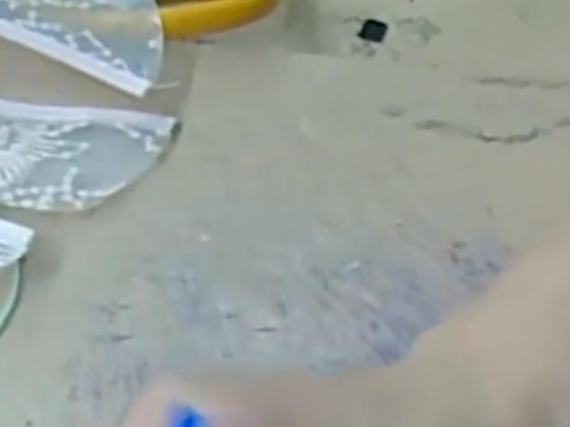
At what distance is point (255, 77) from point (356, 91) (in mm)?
35

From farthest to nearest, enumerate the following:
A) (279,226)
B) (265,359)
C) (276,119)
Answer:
(276,119) > (279,226) > (265,359)

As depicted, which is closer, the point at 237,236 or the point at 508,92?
the point at 237,236

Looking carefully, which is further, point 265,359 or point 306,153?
point 306,153

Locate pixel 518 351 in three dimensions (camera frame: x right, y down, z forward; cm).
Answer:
(4.9, 2.9, 23.0)

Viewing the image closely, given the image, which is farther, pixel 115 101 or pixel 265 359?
pixel 115 101

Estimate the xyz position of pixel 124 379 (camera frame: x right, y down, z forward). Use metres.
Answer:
(-0.042, 0.044, 0.278)

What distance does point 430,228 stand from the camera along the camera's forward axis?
0.32 meters

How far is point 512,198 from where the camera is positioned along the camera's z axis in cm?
32.9

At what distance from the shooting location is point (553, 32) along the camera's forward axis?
0.42m

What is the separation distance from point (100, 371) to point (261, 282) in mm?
53

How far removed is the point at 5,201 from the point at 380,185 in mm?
114

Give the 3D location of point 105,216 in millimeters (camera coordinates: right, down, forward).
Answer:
(-53, 1, 313)

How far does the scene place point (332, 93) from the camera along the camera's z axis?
0.36 metres

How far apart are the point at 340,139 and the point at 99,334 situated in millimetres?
106

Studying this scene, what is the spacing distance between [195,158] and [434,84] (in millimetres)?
90

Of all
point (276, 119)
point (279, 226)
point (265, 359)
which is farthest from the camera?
point (276, 119)

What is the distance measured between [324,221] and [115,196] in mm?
63

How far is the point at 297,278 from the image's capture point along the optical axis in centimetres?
30.4

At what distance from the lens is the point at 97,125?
1.094 feet

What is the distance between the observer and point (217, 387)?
0.21 m

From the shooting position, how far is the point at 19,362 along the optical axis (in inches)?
10.96

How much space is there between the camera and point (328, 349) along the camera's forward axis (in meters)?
0.29
